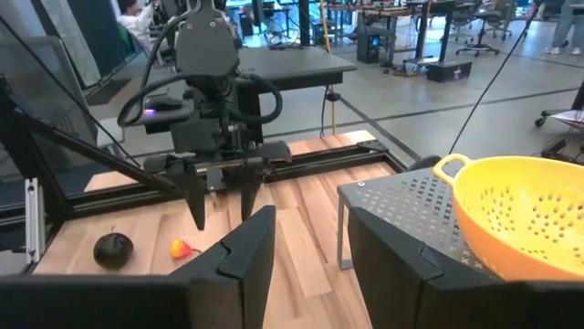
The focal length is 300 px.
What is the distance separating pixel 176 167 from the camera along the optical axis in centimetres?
36.5

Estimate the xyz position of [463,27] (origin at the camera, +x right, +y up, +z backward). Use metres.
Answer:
(3.131, 2.495, -5.295)

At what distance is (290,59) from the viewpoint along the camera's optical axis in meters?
1.15

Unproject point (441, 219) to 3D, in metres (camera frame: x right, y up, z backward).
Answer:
(0.168, -0.059, -0.327)

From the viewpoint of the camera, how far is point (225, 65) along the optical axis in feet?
1.02

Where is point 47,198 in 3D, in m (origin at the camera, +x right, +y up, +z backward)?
(-0.472, -0.063, -0.574)

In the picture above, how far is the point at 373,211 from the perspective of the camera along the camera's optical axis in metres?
0.35

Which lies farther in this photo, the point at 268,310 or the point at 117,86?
the point at 117,86

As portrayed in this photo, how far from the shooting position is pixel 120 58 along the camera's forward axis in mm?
5754

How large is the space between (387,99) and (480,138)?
1.27m

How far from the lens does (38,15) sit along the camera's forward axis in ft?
13.22

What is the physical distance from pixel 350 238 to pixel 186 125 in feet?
0.84

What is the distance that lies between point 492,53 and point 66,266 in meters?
6.37

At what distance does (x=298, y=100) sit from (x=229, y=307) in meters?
3.88

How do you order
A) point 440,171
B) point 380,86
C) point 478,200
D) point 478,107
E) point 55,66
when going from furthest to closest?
point 380,86 → point 478,107 → point 55,66 → point 478,200 → point 440,171

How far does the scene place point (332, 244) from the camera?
51.1 centimetres

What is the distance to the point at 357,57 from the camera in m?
5.45

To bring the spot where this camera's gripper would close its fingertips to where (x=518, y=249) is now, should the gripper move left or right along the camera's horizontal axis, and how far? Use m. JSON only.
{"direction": "right", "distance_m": 0.141}

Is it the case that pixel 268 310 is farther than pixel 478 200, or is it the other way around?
pixel 268 310

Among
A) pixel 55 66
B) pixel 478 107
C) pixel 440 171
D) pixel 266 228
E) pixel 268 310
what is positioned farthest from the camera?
pixel 478 107

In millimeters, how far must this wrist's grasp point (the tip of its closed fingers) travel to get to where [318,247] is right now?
417

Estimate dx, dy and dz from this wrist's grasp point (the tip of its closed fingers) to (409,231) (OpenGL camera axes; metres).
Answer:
(0.118, -0.051, -0.207)

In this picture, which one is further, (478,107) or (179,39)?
(478,107)

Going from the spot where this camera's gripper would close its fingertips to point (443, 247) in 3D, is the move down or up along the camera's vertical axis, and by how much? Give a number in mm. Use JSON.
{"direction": "down", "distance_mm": 62}

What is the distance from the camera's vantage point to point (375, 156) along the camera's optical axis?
0.73m

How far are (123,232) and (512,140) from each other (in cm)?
303.6

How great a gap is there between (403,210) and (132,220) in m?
0.52
